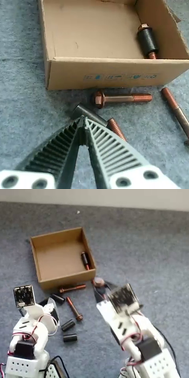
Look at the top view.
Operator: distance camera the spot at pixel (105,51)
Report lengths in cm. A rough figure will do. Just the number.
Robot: 23
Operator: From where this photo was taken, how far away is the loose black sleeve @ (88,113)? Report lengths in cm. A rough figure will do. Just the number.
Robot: 17
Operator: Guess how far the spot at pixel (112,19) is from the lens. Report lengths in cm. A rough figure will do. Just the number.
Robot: 26
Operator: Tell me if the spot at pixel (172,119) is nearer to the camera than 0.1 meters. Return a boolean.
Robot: false
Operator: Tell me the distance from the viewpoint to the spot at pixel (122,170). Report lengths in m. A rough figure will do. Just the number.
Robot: 0.08
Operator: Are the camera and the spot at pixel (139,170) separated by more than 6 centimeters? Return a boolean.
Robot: true
